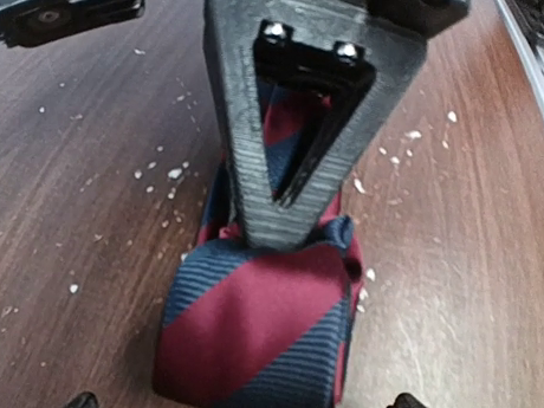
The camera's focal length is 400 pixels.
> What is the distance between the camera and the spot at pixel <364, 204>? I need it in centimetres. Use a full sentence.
Relative to the camera, the spot at pixel <364, 204> sits at a depth of 15.6 cm.
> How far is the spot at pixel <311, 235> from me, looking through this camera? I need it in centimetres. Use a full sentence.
Measured from the camera, the spot at pixel <311, 235> is 11.1 cm away.
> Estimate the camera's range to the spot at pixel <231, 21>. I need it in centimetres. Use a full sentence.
The distance between the camera and the spot at pixel <231, 21> comes out to 9.6 cm.
